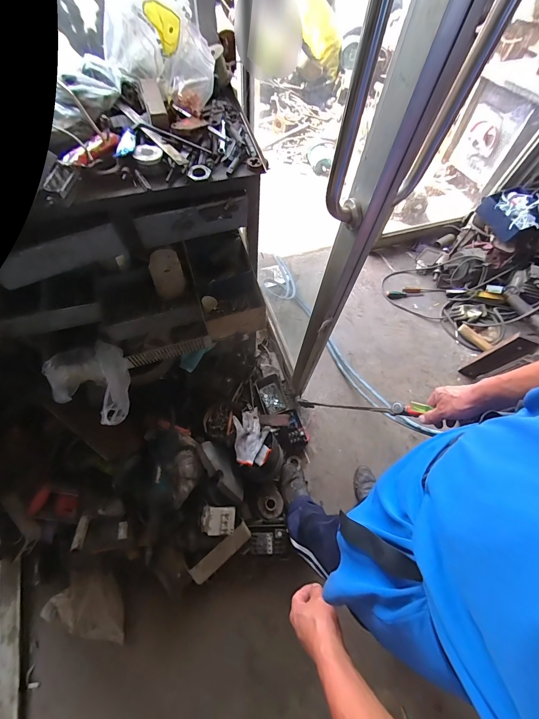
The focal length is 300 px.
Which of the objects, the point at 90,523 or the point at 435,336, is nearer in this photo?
the point at 90,523

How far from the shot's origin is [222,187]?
570 mm

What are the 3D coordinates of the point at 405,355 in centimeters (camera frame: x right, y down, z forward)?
(65.5, -2.7, 147.5)

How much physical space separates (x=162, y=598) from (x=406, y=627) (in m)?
1.038

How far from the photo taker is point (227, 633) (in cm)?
108.4

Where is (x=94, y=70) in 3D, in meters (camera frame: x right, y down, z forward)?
(-0.326, -0.540, 0.527)

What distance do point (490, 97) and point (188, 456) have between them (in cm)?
201.8

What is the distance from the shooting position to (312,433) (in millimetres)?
1348

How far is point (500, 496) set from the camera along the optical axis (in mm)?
265

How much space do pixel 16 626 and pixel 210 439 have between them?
2.668 ft

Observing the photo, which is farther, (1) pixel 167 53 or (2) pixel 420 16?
(1) pixel 167 53

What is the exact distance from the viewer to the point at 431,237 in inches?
65.88

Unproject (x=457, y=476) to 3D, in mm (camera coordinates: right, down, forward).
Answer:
(194, 120, 324)

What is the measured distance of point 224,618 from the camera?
43.06 inches

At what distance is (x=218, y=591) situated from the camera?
1105mm

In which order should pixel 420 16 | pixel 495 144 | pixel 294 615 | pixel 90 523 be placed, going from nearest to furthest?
pixel 420 16 → pixel 294 615 → pixel 90 523 → pixel 495 144

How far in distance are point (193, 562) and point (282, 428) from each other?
0.543m

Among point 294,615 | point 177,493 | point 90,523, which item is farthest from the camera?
point 177,493

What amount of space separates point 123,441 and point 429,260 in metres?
1.682

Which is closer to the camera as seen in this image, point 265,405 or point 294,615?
point 294,615

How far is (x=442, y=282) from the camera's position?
1.576 meters

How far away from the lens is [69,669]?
3.270 ft

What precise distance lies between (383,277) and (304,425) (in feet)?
2.976
